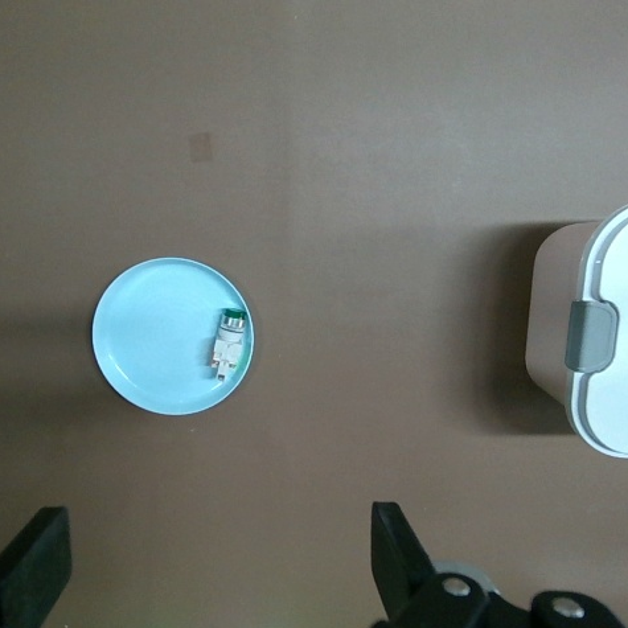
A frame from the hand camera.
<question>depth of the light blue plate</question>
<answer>~0.599 m</answer>
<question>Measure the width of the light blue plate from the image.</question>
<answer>~0.185 m</answer>
